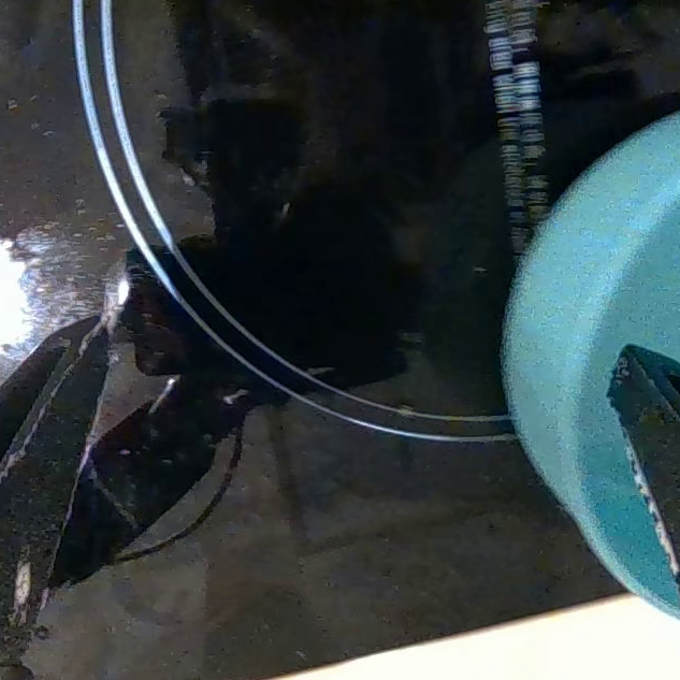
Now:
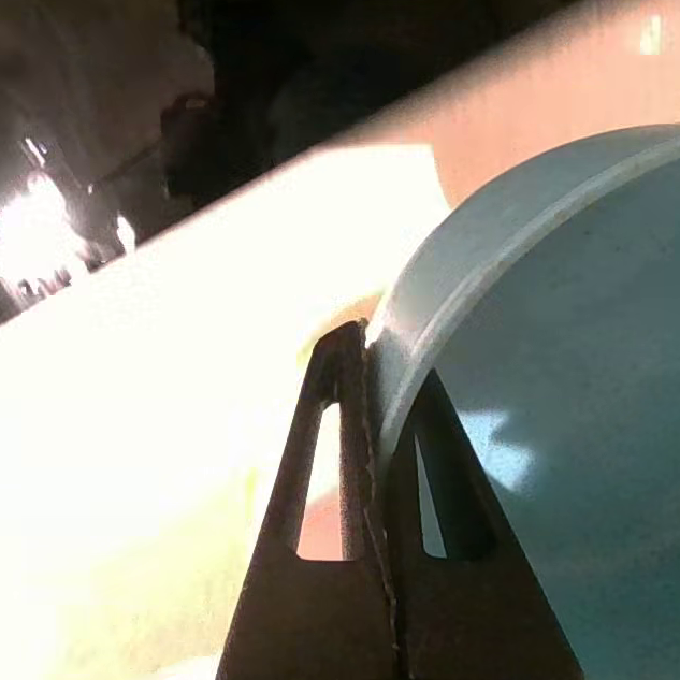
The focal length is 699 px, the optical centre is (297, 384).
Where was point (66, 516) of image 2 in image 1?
out of view
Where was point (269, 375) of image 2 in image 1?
out of view
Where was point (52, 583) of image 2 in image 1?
out of view
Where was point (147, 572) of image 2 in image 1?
out of view
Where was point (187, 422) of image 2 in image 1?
out of view
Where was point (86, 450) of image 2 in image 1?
out of view
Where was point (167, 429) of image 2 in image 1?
out of view
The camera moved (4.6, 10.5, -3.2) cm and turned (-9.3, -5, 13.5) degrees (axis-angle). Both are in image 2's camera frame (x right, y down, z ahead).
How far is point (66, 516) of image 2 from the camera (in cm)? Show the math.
In image 1: out of view, so can't triangulate
Depth ~ 30.1 cm
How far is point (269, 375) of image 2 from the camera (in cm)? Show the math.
In image 1: out of view, so can't triangulate
Depth ~ 28.0 cm
